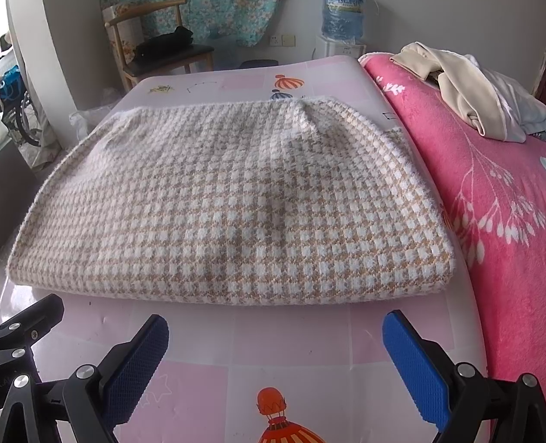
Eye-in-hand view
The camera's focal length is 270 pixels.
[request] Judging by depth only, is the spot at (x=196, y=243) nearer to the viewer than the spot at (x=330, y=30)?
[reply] Yep
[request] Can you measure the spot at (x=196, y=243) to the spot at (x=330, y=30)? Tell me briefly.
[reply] My estimate is 1.66 meters.
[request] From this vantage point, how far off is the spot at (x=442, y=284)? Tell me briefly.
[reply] Its depth is about 0.17 meters.
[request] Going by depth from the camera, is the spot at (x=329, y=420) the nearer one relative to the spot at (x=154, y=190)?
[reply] Yep
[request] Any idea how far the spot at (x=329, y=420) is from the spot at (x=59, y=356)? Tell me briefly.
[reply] I get 0.26 meters.
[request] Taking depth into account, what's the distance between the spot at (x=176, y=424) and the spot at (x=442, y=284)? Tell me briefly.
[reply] Looks like 0.24 meters.
